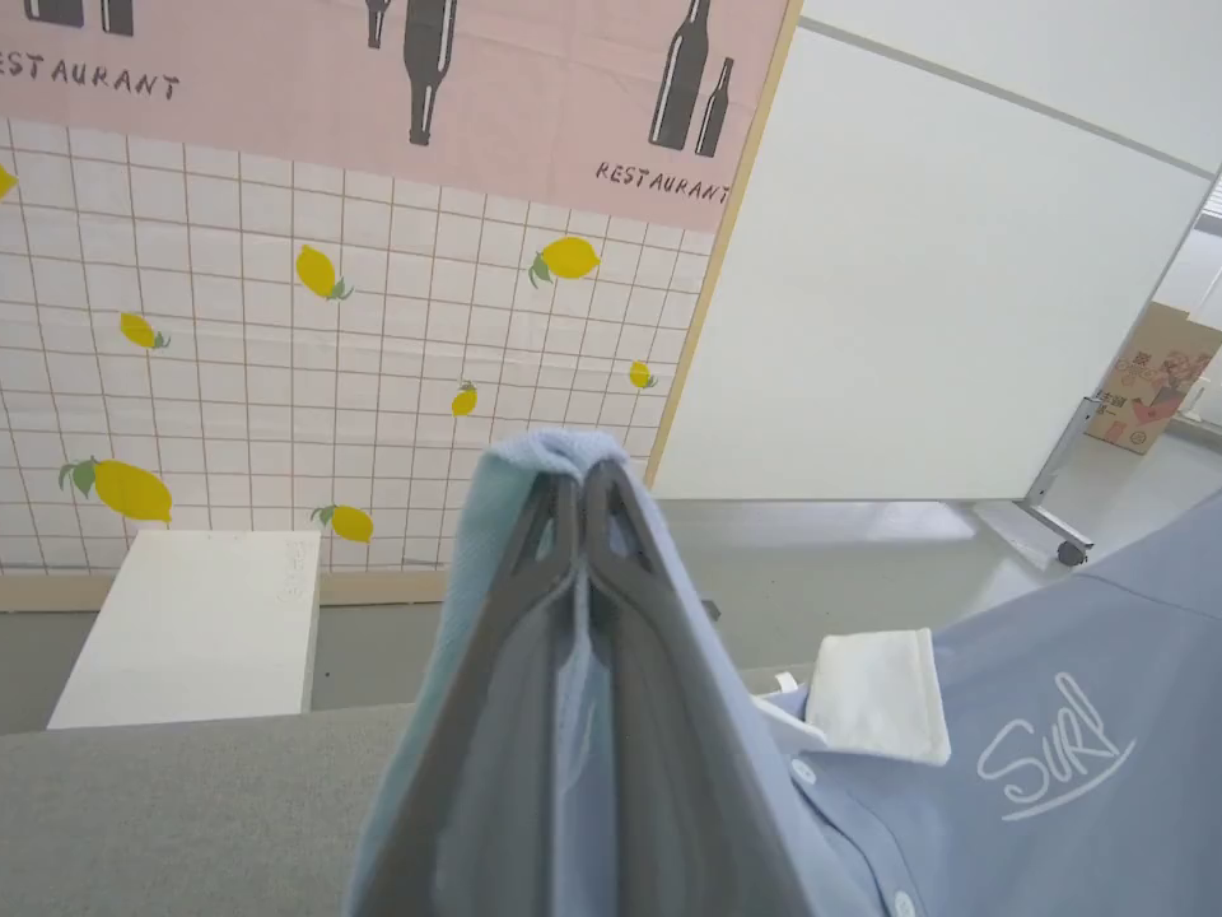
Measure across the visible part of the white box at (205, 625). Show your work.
Real span ≈ 23.4 cm
Endpoints: (93, 625), (317, 625)
Apparent span = 317 − 93 = 224 px
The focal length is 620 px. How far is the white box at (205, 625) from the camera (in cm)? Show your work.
Distance = focal length × real span / apparent span = 620 × 23.4 / 224 = 64.8 cm
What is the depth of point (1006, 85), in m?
0.979
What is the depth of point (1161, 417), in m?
2.217
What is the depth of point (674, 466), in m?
1.190
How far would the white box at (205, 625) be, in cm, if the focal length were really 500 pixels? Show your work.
Distance = focal length × real span / apparent span = 500 × 23.4 / 224 = 52.2 cm
